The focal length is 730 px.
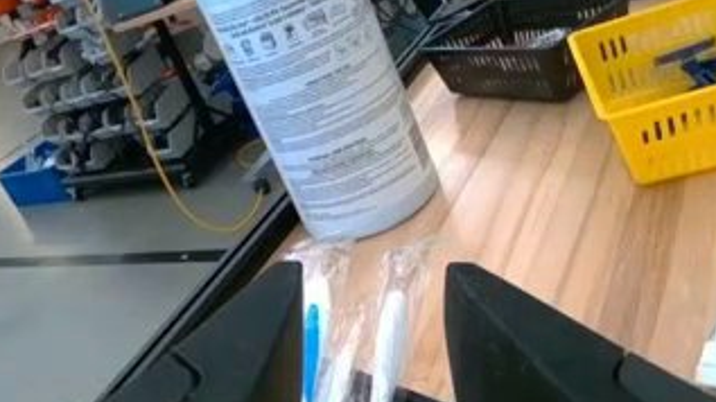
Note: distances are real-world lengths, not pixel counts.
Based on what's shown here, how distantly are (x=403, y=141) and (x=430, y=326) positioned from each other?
144 mm

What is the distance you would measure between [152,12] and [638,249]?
2450 millimetres

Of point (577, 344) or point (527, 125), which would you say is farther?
point (527, 125)

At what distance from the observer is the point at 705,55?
48.8 centimetres

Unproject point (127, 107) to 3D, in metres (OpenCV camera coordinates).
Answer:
(-0.994, -0.404, 3.075)

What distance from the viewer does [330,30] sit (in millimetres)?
449

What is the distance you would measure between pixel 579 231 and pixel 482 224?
65 mm

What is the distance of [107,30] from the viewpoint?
275.4 cm

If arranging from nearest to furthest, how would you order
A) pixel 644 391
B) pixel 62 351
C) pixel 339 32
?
pixel 644 391 → pixel 339 32 → pixel 62 351

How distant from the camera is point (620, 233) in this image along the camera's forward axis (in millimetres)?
412

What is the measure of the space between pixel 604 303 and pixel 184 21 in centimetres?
293.4

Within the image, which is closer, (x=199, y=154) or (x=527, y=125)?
(x=527, y=125)

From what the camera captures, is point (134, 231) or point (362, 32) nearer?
point (362, 32)

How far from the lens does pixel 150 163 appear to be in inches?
126.98

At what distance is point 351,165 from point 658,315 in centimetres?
21.3

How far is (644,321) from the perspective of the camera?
351mm

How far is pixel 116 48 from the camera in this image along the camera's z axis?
2.843m

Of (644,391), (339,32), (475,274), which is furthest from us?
(339,32)

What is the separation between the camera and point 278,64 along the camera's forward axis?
45.3 cm

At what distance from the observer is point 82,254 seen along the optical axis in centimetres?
289.5

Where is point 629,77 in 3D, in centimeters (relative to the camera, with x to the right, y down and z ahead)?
(18.3, -8.4, 50.5)

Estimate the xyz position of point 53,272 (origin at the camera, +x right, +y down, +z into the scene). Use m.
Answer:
(-1.214, 0.282, 2.837)

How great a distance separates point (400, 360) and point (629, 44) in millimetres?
310
